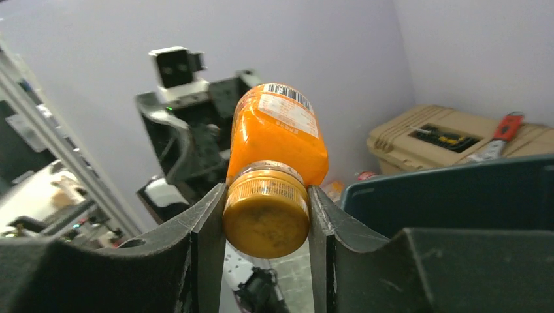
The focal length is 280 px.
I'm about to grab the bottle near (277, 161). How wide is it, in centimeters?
about 5 cm
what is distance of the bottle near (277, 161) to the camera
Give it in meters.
about 0.14 m
